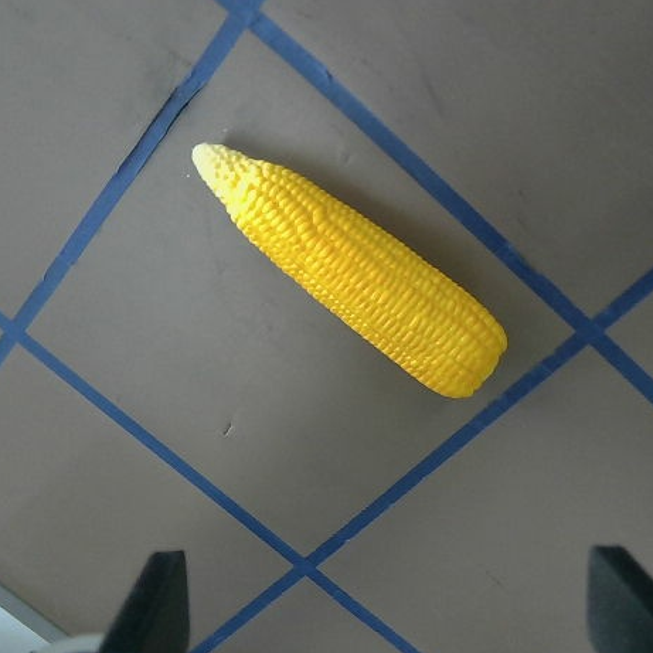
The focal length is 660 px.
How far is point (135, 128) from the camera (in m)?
0.348
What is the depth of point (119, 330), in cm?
39.4
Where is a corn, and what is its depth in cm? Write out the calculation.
Pixel: (353, 268)
Endpoints: (198, 145), (489, 372)
Size in pixels = sqrt((489 - 198)**2 + (372 - 145)**2) = 369 px
Physical size ~ 18.1 cm
Distance = focal length * physical size / size in pixels = 660 * 18.1 / 369 = 32.4 cm
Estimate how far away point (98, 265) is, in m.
0.380
